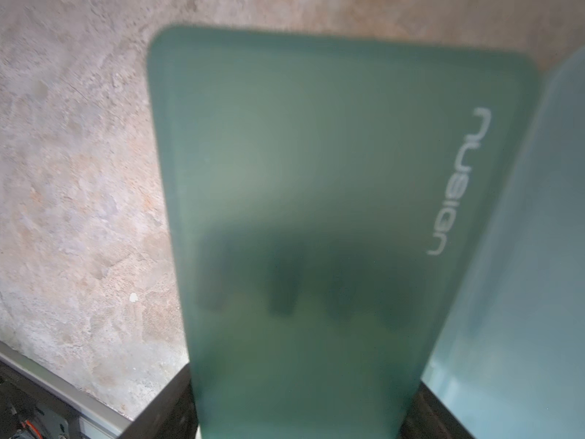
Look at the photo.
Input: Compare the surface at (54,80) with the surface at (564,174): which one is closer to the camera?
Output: I'd say the surface at (564,174).
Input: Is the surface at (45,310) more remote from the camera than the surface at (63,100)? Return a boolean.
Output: True
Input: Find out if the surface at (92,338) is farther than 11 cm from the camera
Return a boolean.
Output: True
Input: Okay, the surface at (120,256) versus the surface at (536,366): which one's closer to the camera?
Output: The surface at (536,366) is closer to the camera.
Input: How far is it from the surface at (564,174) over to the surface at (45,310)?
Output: Estimated: 38.1 cm.
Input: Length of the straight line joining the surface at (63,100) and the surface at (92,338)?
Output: 18.5 cm or so.
